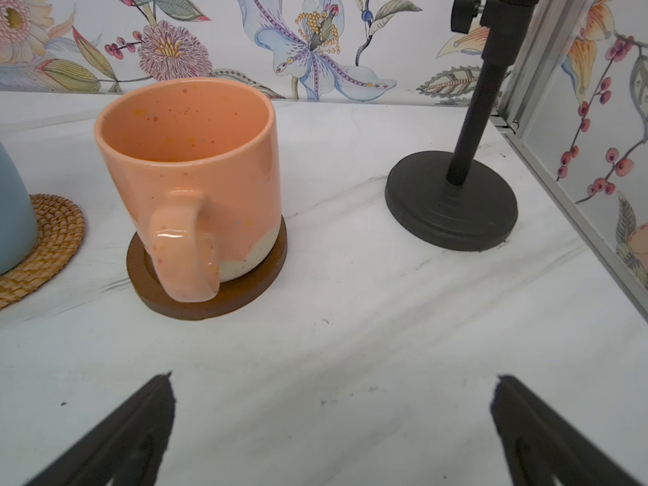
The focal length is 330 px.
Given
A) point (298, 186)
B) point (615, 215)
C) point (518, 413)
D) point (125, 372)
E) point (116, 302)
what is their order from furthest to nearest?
point (615, 215), point (298, 186), point (116, 302), point (125, 372), point (518, 413)

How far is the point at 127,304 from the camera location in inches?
8.39

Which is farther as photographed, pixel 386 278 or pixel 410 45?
pixel 410 45

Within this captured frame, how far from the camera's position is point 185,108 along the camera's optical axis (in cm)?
20.4

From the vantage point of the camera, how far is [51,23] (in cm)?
37.9

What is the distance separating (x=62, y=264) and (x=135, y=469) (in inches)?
7.64

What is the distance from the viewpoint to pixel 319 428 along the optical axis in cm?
17.3

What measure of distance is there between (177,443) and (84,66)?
18.15 inches

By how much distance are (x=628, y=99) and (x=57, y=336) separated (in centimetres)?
49.9

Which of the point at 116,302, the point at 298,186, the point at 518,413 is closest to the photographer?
the point at 518,413

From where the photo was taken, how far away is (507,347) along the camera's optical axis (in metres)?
0.204

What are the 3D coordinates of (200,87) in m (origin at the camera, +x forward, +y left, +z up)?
(0.199, 0.077, 0.091)

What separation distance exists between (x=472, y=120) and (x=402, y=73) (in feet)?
0.780

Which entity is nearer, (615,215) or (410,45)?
(615,215)

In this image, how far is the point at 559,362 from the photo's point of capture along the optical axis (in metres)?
0.199

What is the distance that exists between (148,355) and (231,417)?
0.060 meters

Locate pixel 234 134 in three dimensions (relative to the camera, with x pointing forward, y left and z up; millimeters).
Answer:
(216, 60, 69)

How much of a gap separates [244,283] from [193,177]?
0.087 metres

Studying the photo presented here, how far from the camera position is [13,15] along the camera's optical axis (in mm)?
373

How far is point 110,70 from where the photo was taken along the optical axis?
418 mm

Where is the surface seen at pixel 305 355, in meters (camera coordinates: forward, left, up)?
(0.196, 0.011, -0.060)

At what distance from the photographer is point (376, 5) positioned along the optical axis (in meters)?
0.370
